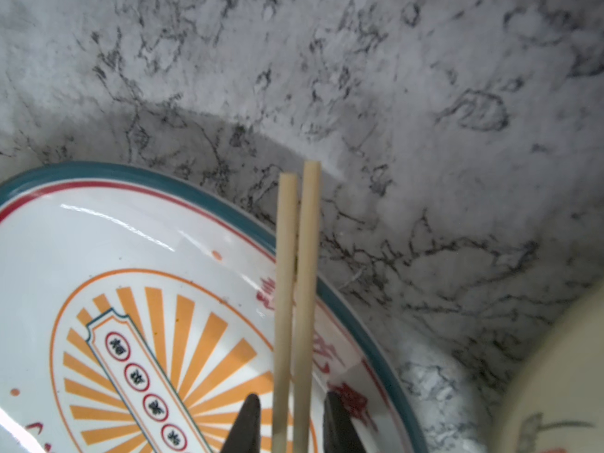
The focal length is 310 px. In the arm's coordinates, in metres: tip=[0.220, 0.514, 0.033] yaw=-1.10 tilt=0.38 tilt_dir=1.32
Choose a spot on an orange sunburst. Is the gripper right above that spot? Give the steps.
Orange sunburst: at (185, 318)
Where the gripper would land: (294, 414)
Gap right in the picture ≈ -0.043 m
Gap up in the picture ≈ 0.020 m
Picture right, in the arm's axes = (cos(yaw), sin(yaw)) = (cos(-1.10), sin(-1.10)) = (0.454, -0.891)
Picture up, in the arm's axes = (-sin(yaw), cos(yaw)) = (0.891, 0.454)
Move = gap right × picture right + gap up × picture up = -0.043 × (0.454, -0.891) + 0.020 × (0.891, 0.454) = (-0.002, 0.047) m
New position = tip + move = (0.220, 0.514) + (-0.002, 0.047) = (0.218, 0.561) m
Distance to move = √((-0.002)² + 0.047²) = 0.047 m
Lined up (within 0.02 m)? 0.047 ≥ 0.02, so no
